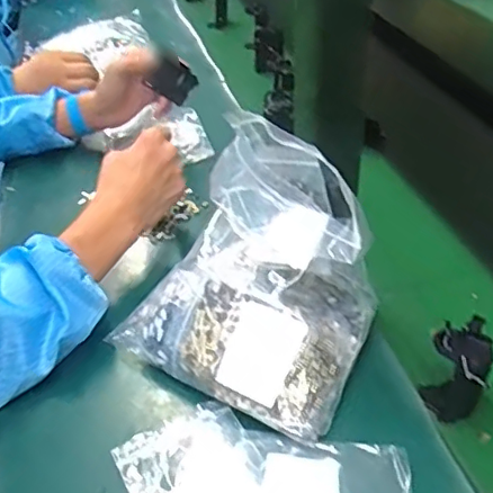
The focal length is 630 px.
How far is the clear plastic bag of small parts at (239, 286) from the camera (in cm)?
51.3
